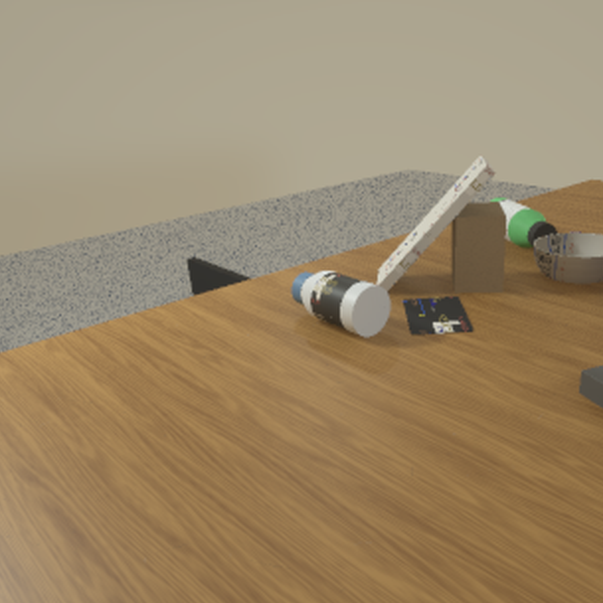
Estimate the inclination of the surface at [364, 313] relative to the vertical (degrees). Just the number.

0

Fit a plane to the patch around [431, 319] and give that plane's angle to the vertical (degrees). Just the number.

90

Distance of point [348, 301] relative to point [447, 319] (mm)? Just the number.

98

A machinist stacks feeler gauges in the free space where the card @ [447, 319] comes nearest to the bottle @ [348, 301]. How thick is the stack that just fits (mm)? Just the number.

21

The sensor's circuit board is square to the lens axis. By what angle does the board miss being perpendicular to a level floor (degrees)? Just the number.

20

